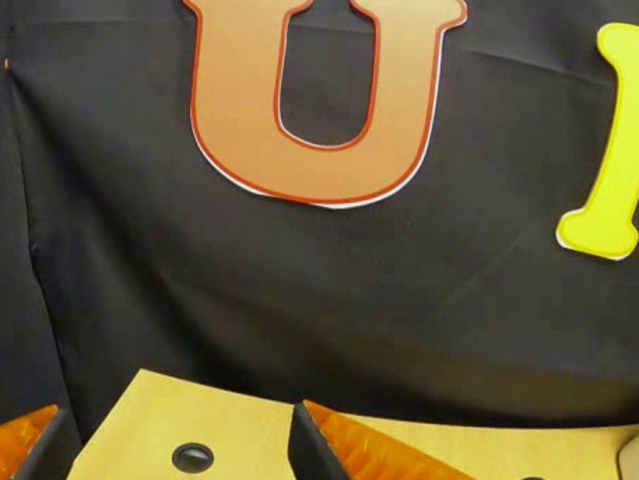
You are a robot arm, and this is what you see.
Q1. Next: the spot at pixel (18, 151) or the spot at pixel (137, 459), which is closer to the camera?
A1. The spot at pixel (137, 459)

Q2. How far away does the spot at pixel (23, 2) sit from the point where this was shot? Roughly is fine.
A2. ~18 in

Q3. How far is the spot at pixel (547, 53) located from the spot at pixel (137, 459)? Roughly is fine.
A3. ~28 in

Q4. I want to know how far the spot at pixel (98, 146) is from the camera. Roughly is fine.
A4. ~21 in

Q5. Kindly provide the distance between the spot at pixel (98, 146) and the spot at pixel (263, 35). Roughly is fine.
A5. ~11 in

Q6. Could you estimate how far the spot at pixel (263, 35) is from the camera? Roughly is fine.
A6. ~18 in

